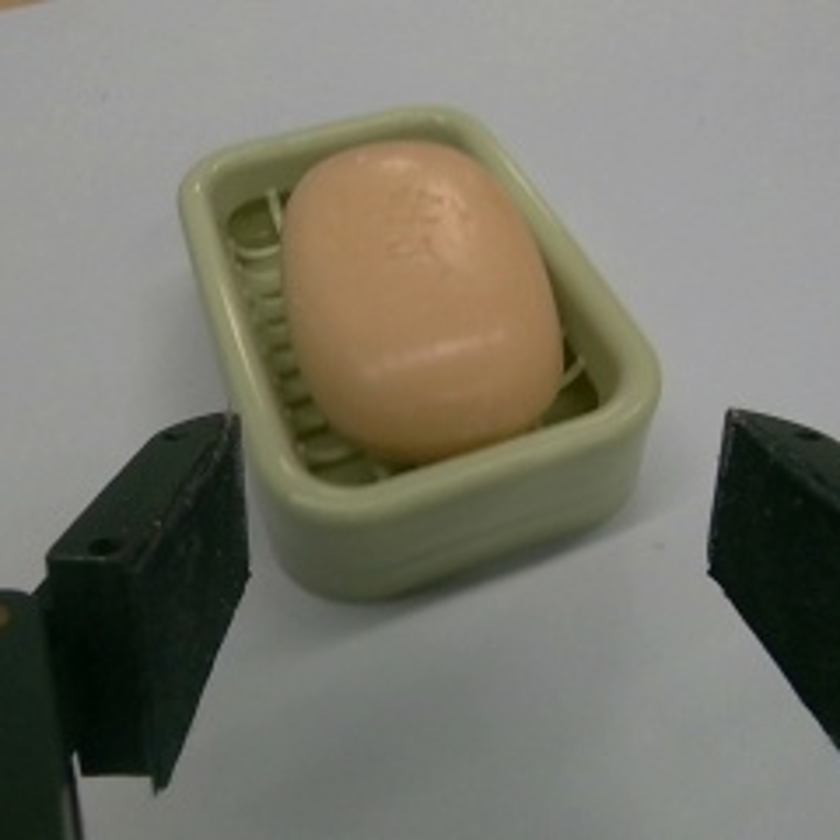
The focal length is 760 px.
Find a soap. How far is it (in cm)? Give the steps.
Position in the image: (421, 306)
Edge pixels: (290, 337), (541, 259)
Span in the image = sqrt((541 - 290)**2 + (337 - 259)**2) = 263 px
Physical span ~ 5.6 cm
Distance = focal length * physical span / span in the image = 760 * 5.6 / 263 = 16.2 cm
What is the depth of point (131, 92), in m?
0.281
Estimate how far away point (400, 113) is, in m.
0.210
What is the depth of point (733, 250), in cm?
22.0
